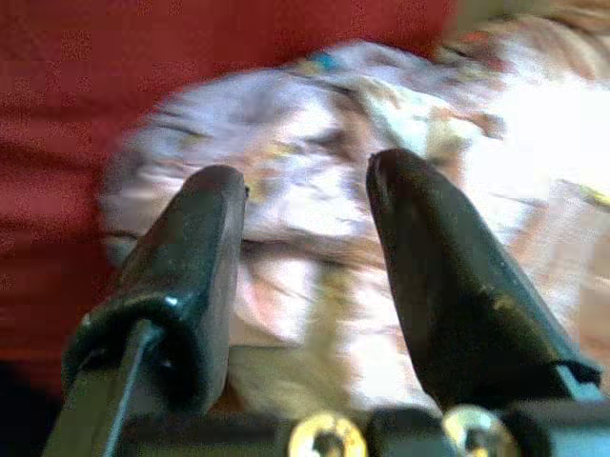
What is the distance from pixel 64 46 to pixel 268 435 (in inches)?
15.48

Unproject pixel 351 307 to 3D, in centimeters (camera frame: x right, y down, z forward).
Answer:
(4.5, 7.8, 35.9)

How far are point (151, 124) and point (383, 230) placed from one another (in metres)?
0.434

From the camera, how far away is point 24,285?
47.7cm

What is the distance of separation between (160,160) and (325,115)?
19.3 cm

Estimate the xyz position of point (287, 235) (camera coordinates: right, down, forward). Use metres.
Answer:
(-0.015, 0.012, 0.369)

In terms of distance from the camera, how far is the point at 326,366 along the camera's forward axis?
350mm

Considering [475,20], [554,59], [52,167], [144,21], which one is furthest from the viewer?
[475,20]

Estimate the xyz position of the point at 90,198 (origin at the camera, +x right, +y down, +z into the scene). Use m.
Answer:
(-0.261, -0.031, 0.471)

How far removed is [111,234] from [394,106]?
1.159 feet

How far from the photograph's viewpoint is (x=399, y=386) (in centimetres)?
31.3

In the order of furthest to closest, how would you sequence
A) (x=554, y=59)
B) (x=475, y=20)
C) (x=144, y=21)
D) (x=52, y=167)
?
1. (x=475, y=20)
2. (x=554, y=59)
3. (x=52, y=167)
4. (x=144, y=21)

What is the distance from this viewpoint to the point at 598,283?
0.330 m

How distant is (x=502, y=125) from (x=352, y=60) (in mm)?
235

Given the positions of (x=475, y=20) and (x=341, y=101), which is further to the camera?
(x=475, y=20)

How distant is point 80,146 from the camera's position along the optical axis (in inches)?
16.66

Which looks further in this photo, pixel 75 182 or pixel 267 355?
pixel 75 182

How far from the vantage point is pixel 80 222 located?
471 mm

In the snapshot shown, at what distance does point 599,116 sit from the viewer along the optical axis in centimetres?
51.4

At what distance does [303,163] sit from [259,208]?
6.4cm

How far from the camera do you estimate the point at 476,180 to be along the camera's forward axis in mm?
370

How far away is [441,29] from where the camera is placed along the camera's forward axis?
0.698 meters

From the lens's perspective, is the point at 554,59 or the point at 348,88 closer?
the point at 348,88
